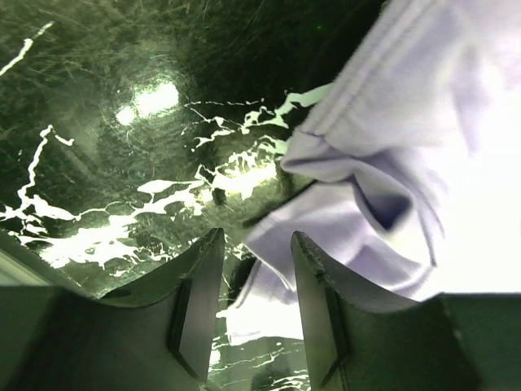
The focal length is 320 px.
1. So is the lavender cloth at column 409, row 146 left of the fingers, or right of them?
Should be right.
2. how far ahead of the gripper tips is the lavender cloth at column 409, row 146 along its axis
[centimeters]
About 1.7 cm, forward only.
